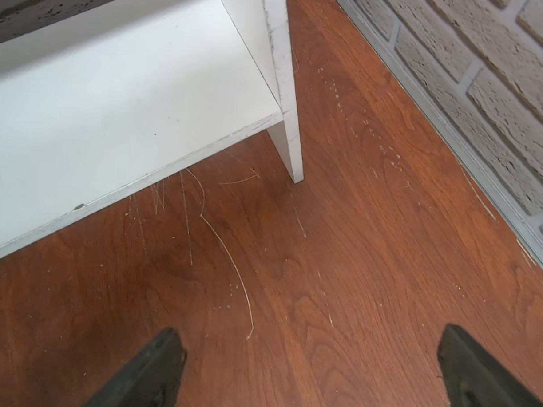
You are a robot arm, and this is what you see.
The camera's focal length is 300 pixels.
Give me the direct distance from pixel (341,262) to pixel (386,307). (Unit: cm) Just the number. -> 5.3
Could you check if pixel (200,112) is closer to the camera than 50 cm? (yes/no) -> yes
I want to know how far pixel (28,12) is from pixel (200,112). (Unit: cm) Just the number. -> 40.1
